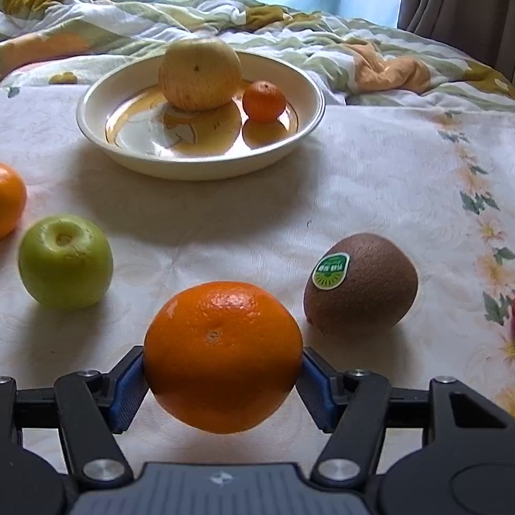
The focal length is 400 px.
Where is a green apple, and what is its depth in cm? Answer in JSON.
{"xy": [65, 261], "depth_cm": 17.7}
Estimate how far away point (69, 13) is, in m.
0.782
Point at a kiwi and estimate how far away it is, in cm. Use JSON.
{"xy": [361, 283], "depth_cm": 17.0}
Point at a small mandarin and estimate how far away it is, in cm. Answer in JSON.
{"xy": [263, 100], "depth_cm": 28.7}
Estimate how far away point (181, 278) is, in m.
0.217
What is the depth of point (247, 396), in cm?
11.0
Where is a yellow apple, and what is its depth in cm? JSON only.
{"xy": [198, 72], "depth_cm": 27.9}
